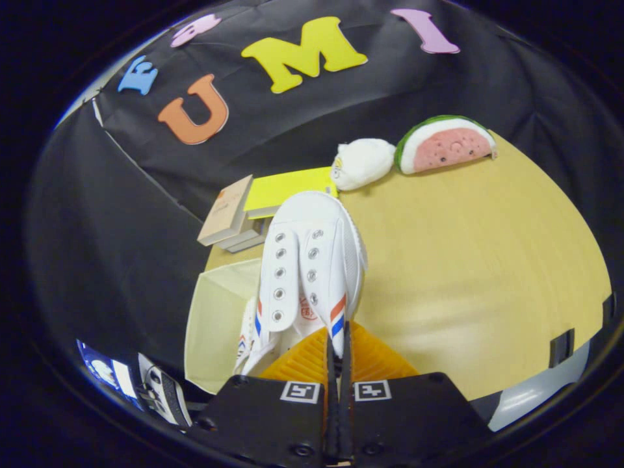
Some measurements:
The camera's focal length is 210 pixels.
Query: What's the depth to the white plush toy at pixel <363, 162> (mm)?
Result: Estimated at 505mm.
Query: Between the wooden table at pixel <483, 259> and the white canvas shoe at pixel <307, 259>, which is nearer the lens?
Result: Looks like the white canvas shoe.
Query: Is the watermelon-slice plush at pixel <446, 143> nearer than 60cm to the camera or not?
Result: Yes.
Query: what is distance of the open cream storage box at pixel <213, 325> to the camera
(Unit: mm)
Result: The camera is 376mm from the open cream storage box at pixel <213, 325>.
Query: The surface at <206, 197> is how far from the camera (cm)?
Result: Estimated at 99.3cm.
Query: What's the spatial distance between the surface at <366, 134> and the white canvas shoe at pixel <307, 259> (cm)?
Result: Looks like 74.7cm.
